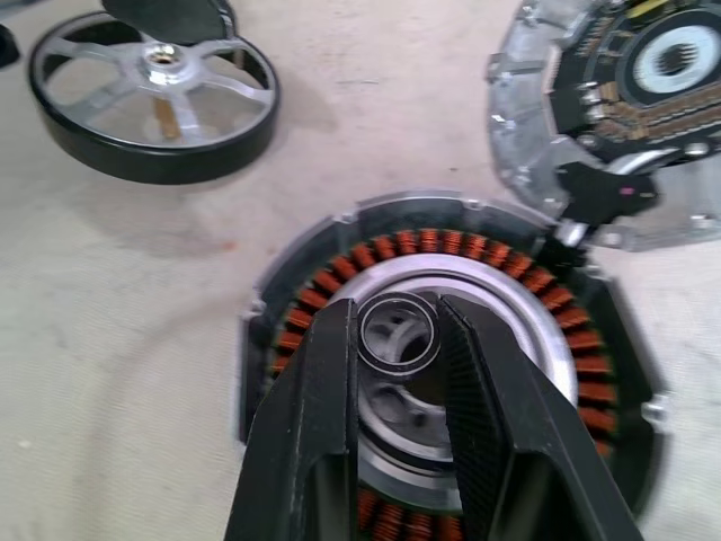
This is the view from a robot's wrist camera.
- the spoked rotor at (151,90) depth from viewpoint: 14 cm.
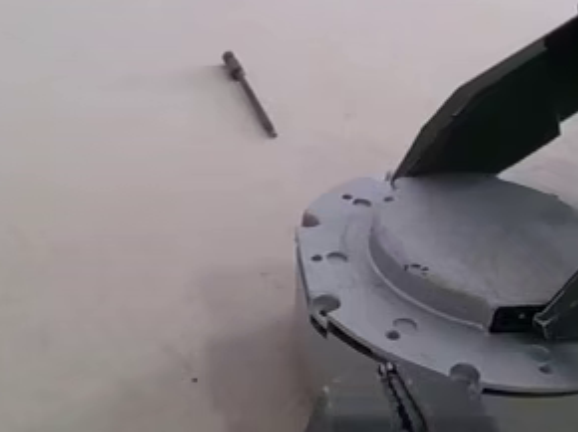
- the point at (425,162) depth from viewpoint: 19 cm.
